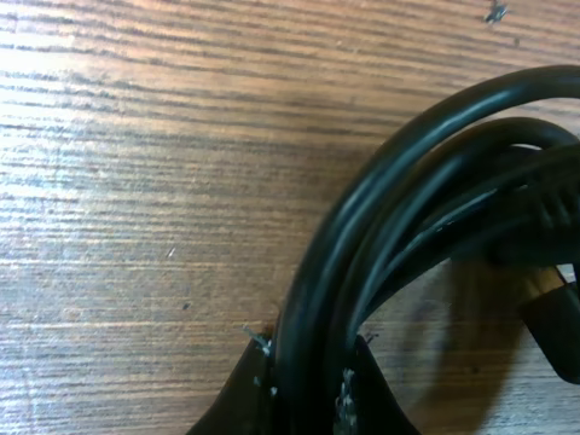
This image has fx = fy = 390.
How far do you reckon the point at (x=129, y=38) is from the point at (x=94, y=324) in inches? Answer in JSON. Answer: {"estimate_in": 2.7}
Estimate the camera's range to the point at (x=129, y=38). I need it in inches. Answer in JSON. Answer: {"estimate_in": 3.6}
Tell me if the point at (x=23, y=412) is nearer to the camera than 9 inches. Answer in JSON. Answer: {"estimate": true}
